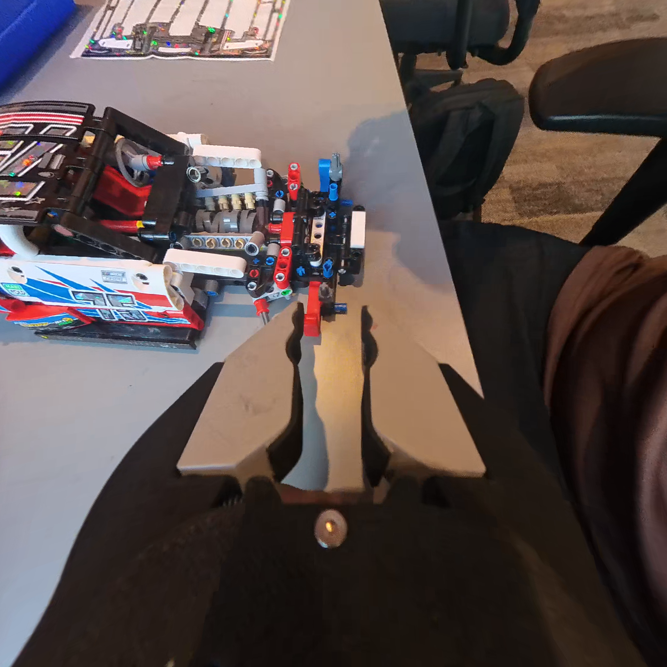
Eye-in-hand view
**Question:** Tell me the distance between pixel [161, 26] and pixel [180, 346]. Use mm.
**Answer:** About 345 mm.

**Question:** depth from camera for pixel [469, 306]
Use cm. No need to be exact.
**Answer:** About 26 cm.

